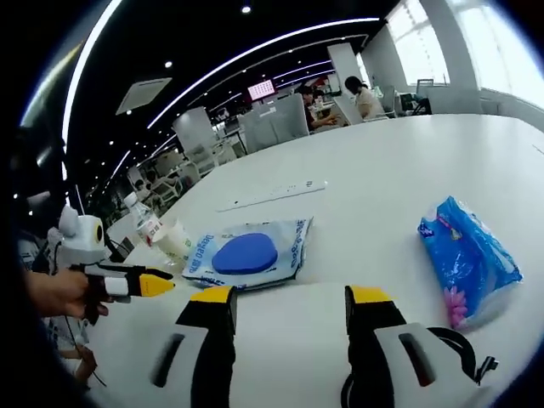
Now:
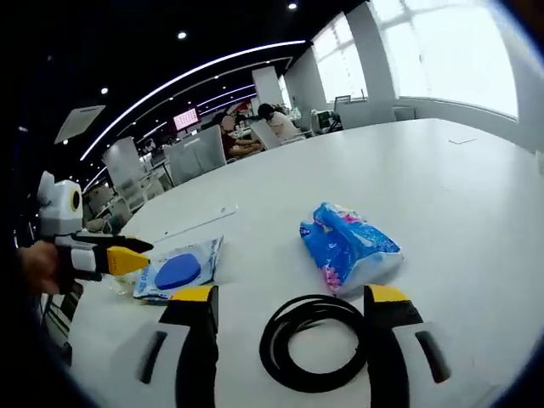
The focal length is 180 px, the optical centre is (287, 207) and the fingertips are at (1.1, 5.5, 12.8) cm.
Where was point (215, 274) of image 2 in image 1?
[300, 269]
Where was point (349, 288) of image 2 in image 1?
[474, 322]
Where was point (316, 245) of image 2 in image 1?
[440, 253]
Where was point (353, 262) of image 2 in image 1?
[488, 289]
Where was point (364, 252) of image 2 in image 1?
[503, 278]
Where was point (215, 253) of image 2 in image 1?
[302, 241]
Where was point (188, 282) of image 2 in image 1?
[257, 272]
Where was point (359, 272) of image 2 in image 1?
[490, 303]
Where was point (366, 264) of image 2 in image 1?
[501, 295]
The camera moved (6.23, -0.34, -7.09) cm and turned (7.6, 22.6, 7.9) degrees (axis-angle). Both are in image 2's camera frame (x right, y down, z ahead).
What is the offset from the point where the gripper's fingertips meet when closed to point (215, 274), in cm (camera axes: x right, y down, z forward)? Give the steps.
Same point in image 1: (300, 269)
Lens distortion: too large to triangulate
Depth ≈ 27.1 cm
Right of the camera ≈ -12.1 cm
Down from the camera ≈ 11.2 cm
From the fingertips = (right, down, depth) - fingertips = (-12.1, 11.2, 27.1) - (1.1, 5.5, 12.8) = (-13.2, 5.7, 14.3) cm
Is that point where the fingertips would close? no
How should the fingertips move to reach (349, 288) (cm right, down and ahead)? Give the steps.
Same point in image 1: (474, 322)
Lens distortion: too large to triangulate
Depth ≈ 17.8 cm
Right of the camera ≈ 7.0 cm
Down from the camera ≈ 9.1 cm
From the fingertips = (right, down, depth) - fingertips = (7.0, 9.1, 17.8) - (1.1, 5.5, 12.8) = (5.9, 3.6, 5.0) cm
Is that point where the fingertips would close? no
